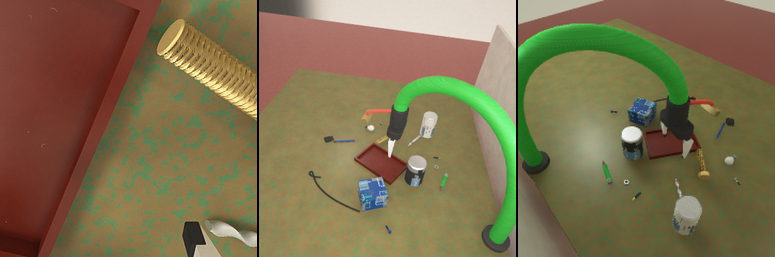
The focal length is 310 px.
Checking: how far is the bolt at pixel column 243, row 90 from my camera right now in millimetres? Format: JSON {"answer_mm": 157}
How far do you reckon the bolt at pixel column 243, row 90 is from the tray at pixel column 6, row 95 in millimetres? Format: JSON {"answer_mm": 126}
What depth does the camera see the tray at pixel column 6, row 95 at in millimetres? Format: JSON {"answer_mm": 174}
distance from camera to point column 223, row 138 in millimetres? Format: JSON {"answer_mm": 204}
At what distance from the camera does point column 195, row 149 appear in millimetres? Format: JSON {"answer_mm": 206}
